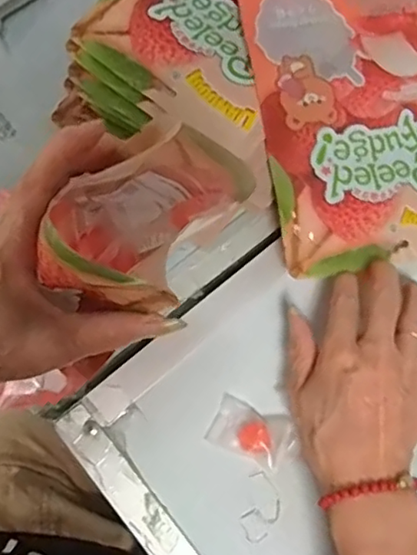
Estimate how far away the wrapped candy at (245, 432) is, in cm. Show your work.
Endpoints: (215, 415), (292, 451)
Real size ≈ 5.7 cm
Apparent size = √((292 - 215)² + (451 - 415)²) = 85 px
Focal length ≈ 590 px
Distance from the camera = focal length × real size / apparent size = 590 × 5.7 / 85 = 39.6 cm
